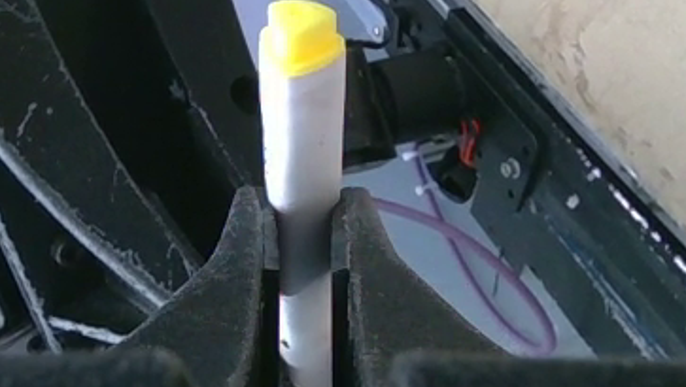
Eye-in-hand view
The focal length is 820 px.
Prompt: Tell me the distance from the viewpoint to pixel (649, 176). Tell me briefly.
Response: It's 44.7 cm away.

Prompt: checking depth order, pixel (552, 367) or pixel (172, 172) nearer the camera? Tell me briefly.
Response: Pixel (552, 367) is in front.

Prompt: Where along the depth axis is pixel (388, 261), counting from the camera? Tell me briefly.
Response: That's 10.5 cm.

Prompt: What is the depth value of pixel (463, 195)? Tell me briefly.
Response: Roughly 62.5 cm from the viewpoint.

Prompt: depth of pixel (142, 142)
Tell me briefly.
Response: Roughly 18.3 cm.

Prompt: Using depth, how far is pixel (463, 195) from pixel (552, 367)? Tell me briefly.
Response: That's roughly 59.5 cm.

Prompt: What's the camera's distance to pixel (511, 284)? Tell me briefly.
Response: The depth is 60.2 cm.

